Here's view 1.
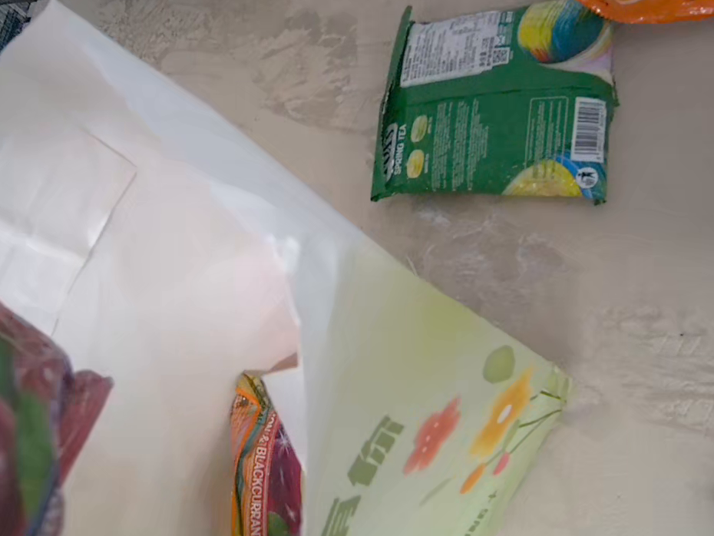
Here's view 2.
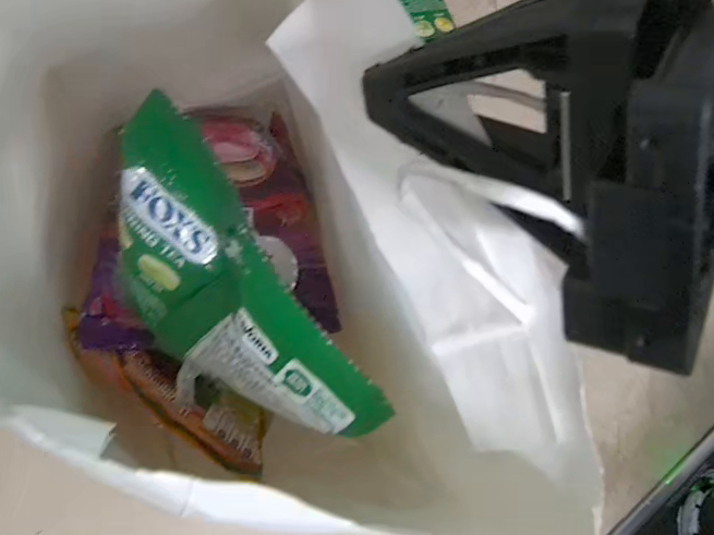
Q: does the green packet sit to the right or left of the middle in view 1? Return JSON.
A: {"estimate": "right"}
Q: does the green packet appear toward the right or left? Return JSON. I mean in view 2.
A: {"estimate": "left"}
